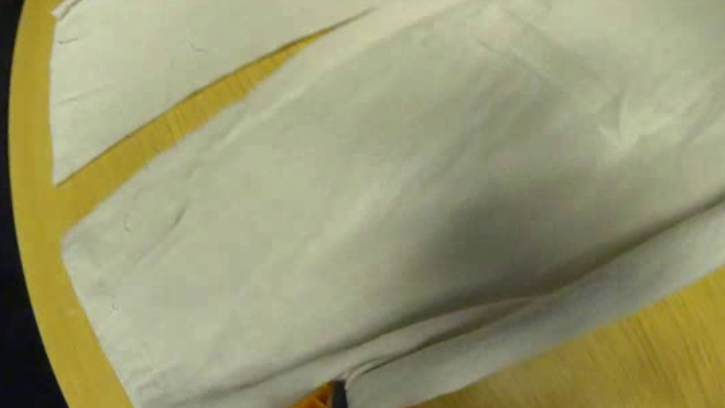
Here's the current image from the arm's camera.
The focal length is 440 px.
Say how far the surface at (76, 290) is from the surface at (326, 11).
207 millimetres
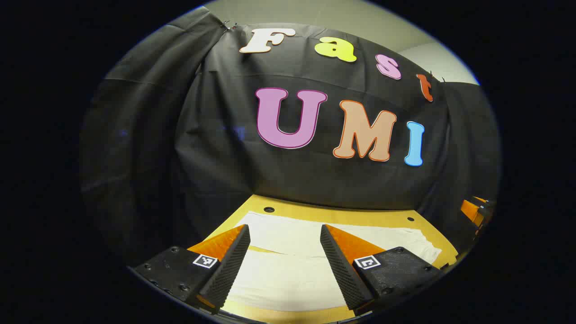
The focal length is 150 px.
Say how far the table at (315, 215) is from the trousers at (288, 265).
355 millimetres
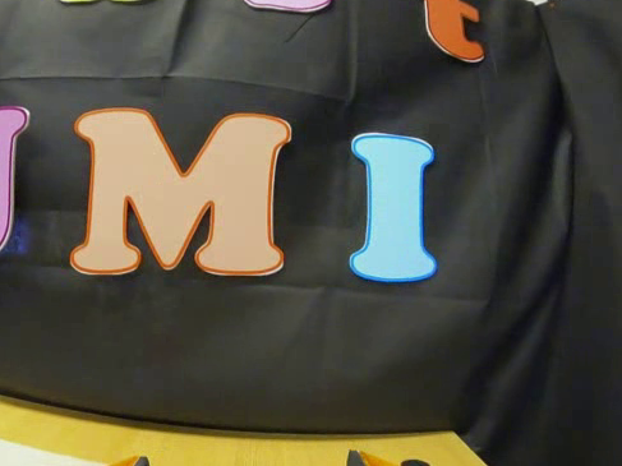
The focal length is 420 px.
Say how far the surface at (428, 151) is from the surface at (139, 158).
519 millimetres
